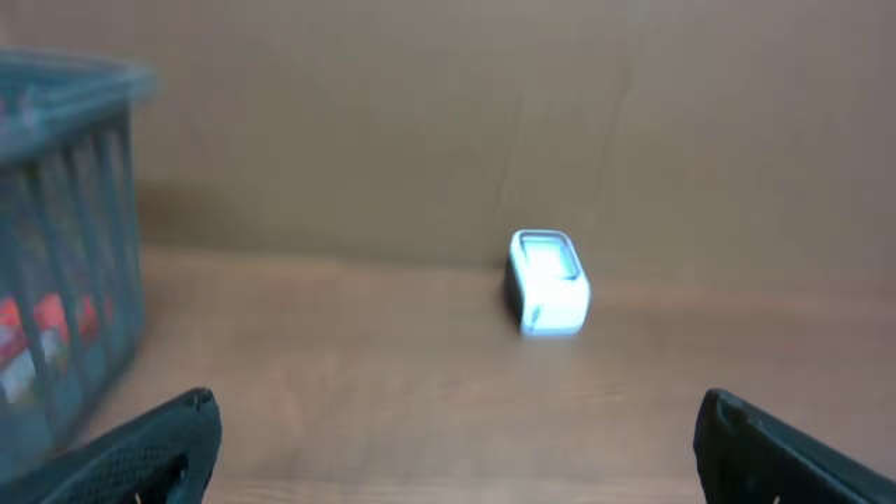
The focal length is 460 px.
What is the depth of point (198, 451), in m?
0.090
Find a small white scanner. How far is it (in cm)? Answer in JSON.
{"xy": [546, 282], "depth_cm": 58.9}
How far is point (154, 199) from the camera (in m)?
0.651
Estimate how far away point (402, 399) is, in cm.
47.1
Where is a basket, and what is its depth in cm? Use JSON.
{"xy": [63, 226], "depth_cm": 31.7}
